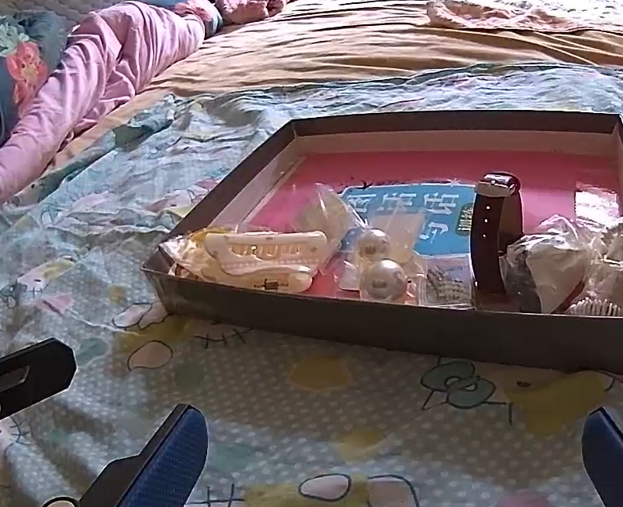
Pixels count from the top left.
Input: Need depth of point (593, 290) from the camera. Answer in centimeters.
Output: 20.1
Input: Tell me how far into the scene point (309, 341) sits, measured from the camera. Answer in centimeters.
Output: 27.0
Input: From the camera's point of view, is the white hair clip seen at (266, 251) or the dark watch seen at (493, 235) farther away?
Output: white hair clip
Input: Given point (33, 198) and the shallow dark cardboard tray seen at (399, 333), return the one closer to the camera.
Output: shallow dark cardboard tray seen at (399, 333)
